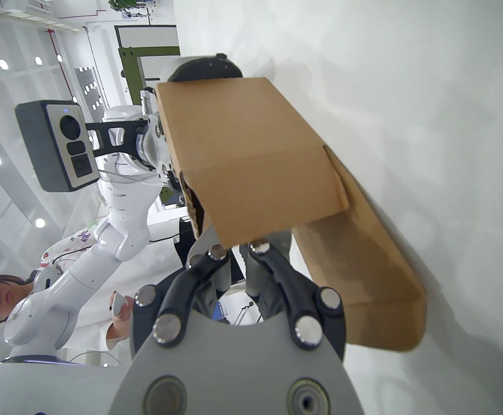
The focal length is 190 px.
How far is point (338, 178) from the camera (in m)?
0.10
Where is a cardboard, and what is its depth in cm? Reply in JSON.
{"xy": [252, 168], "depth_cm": 9.6}
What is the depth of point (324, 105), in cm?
9.9
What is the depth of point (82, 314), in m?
0.66
